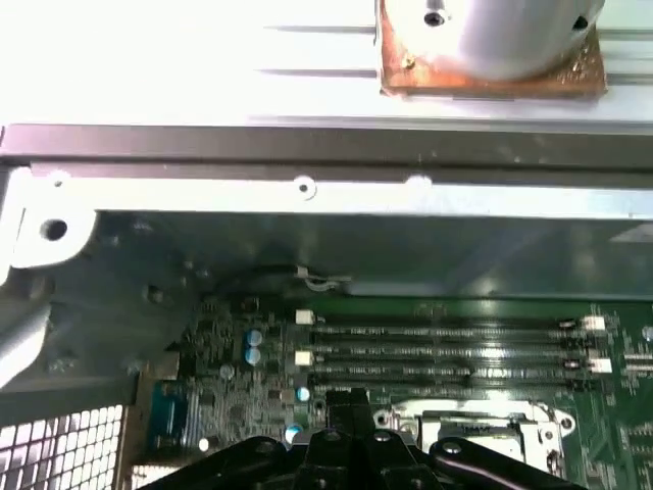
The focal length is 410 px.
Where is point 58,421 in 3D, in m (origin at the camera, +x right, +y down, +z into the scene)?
(-0.088, 0.057, 0.132)

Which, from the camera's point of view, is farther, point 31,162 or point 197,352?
point 197,352

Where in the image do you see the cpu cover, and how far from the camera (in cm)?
(480, 426), 20.1 cm

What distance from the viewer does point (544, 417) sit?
0.668ft

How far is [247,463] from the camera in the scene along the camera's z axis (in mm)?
100

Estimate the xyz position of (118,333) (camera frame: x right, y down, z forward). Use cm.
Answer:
(-6.8, 2.8, 13.3)

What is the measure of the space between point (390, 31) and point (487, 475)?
11.28 inches

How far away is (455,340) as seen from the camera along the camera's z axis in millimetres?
215

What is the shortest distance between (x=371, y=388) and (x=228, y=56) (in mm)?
249

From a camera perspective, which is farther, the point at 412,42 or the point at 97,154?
the point at 412,42

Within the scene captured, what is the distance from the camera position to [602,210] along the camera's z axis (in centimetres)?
7.9

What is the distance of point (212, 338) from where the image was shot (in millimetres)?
218

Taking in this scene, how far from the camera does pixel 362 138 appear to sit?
0.083m

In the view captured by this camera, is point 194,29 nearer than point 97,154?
No

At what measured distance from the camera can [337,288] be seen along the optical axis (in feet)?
0.724

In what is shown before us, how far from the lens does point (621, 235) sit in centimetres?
12.2

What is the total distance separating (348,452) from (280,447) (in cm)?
1.9
